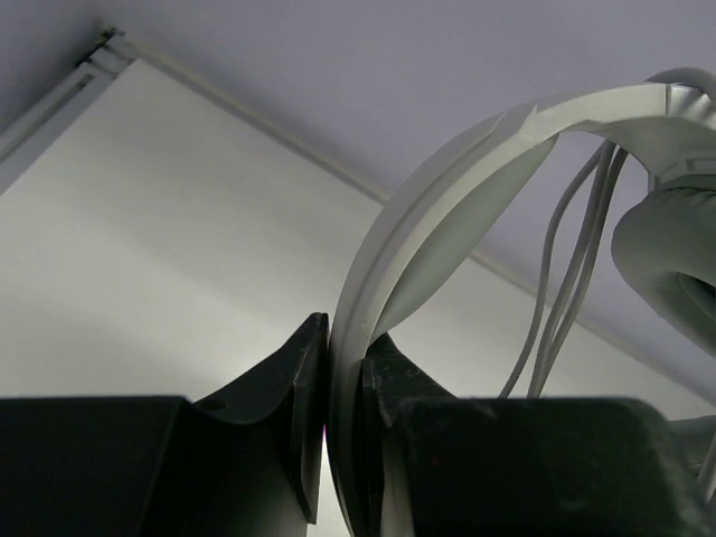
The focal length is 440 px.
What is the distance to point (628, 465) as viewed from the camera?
0.099 ft

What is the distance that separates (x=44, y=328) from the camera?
14.58 inches

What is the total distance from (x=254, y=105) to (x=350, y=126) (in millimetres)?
126

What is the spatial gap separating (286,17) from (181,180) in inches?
7.93

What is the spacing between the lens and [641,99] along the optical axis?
0.111 m

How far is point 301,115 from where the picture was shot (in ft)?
1.756

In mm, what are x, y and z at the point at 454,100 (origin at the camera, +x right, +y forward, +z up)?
(98, 454, 182)

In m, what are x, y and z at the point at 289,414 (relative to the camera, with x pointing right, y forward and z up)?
(-0.012, 0.073, -0.023)

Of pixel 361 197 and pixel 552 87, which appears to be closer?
pixel 552 87

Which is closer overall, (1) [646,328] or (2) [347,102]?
(2) [347,102]

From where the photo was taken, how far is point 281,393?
0.265ft

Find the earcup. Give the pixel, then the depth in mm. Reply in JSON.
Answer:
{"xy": [671, 252], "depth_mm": 138}

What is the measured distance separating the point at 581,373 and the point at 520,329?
0.123 metres

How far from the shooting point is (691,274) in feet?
0.452

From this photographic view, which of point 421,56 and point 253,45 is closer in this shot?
point 421,56

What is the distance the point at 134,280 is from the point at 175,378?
103mm

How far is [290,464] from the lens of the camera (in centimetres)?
7.3

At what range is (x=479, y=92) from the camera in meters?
0.439
